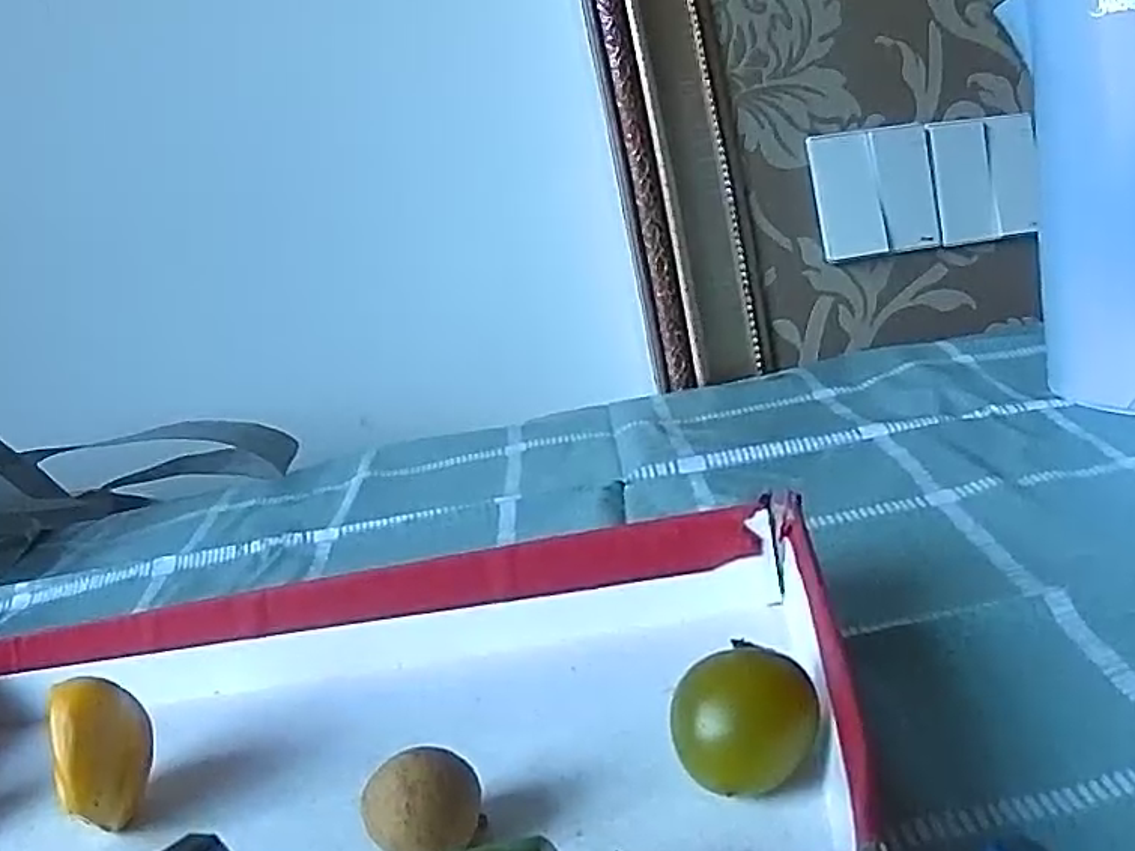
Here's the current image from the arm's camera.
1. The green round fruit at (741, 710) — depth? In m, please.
about 0.255 metres
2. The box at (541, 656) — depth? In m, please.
about 0.357 metres
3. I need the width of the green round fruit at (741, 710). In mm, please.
about 36 millimetres
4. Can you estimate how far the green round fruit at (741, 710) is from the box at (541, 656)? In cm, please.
about 11.4 centimetres
